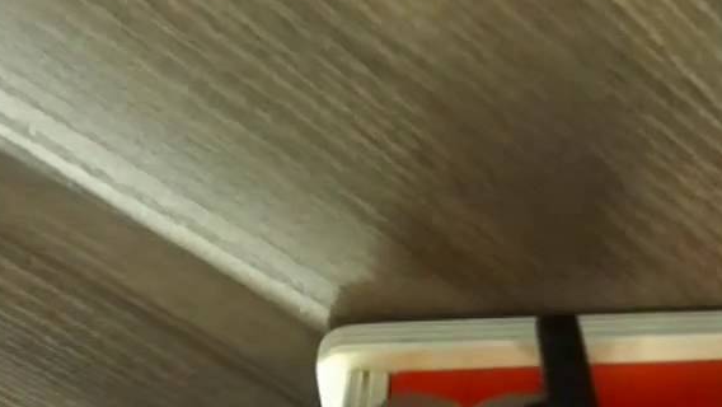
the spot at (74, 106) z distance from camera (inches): 7.9
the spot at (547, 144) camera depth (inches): 7.6
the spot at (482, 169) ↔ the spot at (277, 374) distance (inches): 3.0
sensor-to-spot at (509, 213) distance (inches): 7.9
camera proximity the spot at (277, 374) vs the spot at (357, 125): spot at (357, 125)
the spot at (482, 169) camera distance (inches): 7.8
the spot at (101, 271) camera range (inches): 8.7
